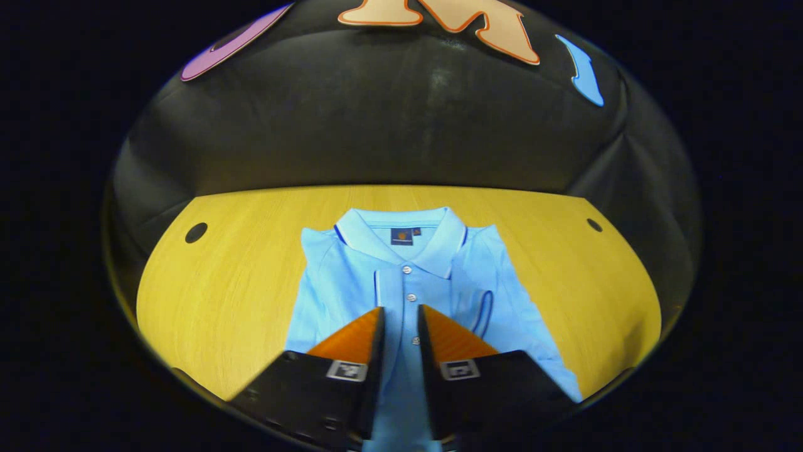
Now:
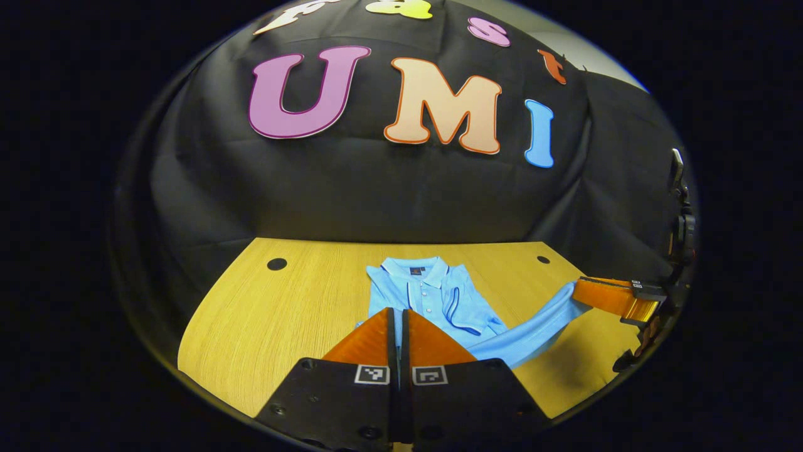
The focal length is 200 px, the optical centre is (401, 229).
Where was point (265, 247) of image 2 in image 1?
[196, 209]
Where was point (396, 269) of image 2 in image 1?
[362, 233]
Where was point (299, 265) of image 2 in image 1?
[219, 231]
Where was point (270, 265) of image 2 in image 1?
[189, 235]
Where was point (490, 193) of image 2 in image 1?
[532, 113]
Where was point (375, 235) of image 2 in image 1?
[338, 172]
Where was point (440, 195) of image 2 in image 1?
[449, 101]
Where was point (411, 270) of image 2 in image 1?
[394, 234]
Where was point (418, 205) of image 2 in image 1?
[409, 116]
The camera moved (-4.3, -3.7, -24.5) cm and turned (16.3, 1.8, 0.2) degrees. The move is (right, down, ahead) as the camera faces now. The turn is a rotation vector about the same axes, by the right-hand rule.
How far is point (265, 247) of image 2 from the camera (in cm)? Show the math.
Match in image 1: (196, 209)
Lens distortion: too large to triangulate
Depth by eye: about 49.0 cm
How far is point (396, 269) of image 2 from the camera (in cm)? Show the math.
Match in image 1: (362, 233)
Lens distortion: small
Corrected for the turn = (362, 233) rotated by (-16.3, -1.8, -0.2) degrees = (353, 292)
Shift in x = 353 - 396 = -43 px
Pixels from centre = 353 - 401 = -48 px
Depth = (focal length * move right - pixels from centre * move ahead) / shift = (200 * (-4.3) - (-48) * (-24.5)) / (-43) = (-860 - 1176) / (-43) = -2036 / (-43) = 47.3 cm
